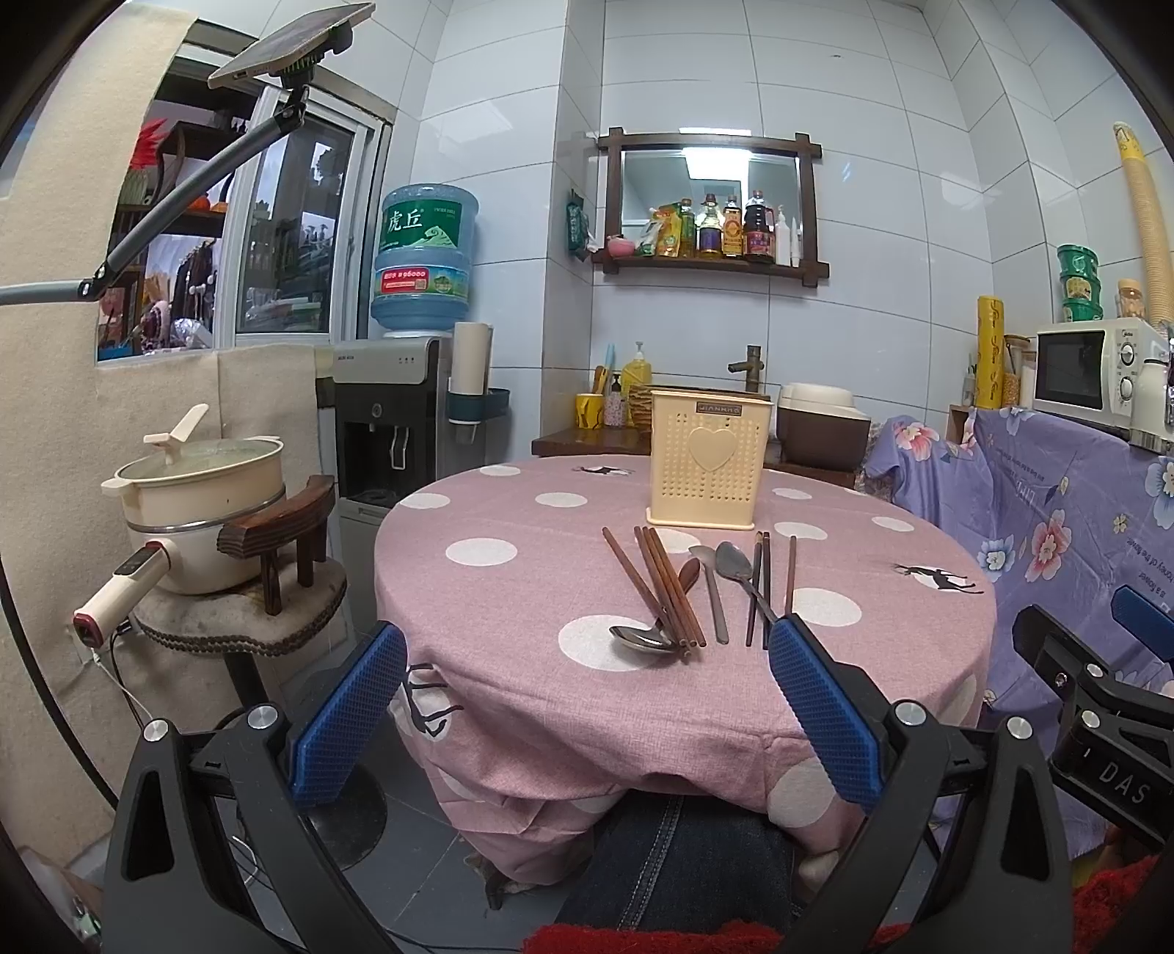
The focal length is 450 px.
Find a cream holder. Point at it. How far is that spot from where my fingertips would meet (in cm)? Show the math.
Where the fingertips would meet: pixel (587, 609), depth ≈ 13.1 cm
Cream holder: pixel (708, 459), depth ≈ 50.6 cm
Ahead = object depth - fingertip depth = 50.6 - 13.1 = 37.5 cm
Right of the fingertips ≈ 13.9 cm
Down from the fingertips ≈ -7.3 cm
Total distance = sqrt(ahead^2 + right^2 + down^2) = sqrt(37.5^2 + 13.9^2 + (-7.3)^2) = 40.7 cm
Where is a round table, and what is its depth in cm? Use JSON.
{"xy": [513, 704], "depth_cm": 24.2}
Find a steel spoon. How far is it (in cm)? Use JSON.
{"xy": [642, 638], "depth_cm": 27.7}
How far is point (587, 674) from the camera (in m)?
0.257
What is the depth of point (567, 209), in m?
1.120
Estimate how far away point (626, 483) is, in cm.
72.2
